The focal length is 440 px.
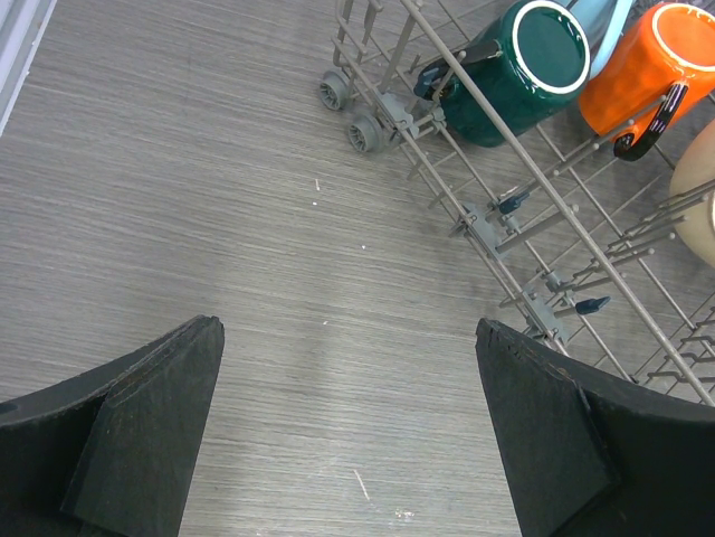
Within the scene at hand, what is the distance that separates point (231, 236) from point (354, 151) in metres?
0.133

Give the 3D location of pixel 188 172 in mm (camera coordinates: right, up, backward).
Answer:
(-138, 80, -355)

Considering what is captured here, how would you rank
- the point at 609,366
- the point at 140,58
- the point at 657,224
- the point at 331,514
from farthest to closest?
the point at 657,224 > the point at 609,366 > the point at 140,58 > the point at 331,514

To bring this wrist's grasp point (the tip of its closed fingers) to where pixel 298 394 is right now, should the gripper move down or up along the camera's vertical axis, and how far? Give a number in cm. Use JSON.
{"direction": "down", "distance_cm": 7.6}

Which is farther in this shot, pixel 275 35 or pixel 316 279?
pixel 275 35

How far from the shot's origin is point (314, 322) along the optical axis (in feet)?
1.147

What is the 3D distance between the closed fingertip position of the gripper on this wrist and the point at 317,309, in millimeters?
206

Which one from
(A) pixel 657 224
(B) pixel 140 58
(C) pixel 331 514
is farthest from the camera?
(A) pixel 657 224

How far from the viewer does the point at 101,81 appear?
355mm

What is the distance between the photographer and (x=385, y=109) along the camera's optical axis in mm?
317

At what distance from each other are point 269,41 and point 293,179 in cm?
13.7

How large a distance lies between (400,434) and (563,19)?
0.332 meters

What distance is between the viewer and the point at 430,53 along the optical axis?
1.396ft

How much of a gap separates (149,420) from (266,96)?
0.346 meters

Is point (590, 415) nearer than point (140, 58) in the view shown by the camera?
Yes

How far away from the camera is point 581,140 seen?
0.441m

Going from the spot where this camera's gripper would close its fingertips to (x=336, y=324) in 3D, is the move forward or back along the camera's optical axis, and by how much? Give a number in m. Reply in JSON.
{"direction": "forward", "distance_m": 0.204}

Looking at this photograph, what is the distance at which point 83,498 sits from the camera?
0.240ft

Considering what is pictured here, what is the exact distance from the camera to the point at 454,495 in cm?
34.3

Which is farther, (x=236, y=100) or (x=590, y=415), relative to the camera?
(x=236, y=100)

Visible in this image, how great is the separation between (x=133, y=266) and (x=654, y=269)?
47.5 cm

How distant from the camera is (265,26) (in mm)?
402

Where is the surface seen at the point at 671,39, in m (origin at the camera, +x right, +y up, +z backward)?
(0.246, 0.181, -0.340)

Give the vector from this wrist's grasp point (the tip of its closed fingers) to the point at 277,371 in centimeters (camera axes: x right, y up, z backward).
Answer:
(-5.9, -5.9, -18.6)

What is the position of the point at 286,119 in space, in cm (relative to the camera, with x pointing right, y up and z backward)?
(-6.3, 13.3, -38.5)

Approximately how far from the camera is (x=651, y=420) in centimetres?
6.2
